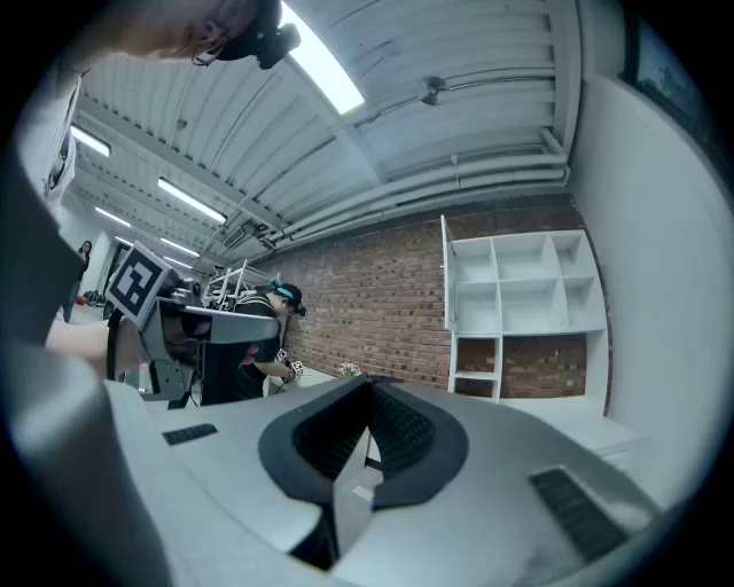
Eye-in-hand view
(1) Next: the spot at (258, 205) or the spot at (254, 299), which is closer to the camera?
Solution: That would be the spot at (254, 299).
(2) I need to know if the spot at (262, 173) is closer than 10 ft to the camera.
Solution: Yes.
(3) checking depth order, the spot at (467, 362) or the spot at (389, 326) nearer the camera?
Solution: That's the spot at (467, 362).
(4) What's the depth of the spot at (412, 255) in this frame? In feet, please.
Solution: 5.4 ft from the camera.
(5) i need the depth for the spot at (477, 307)
In feet, please.
Solution: The depth is 3.8 ft.
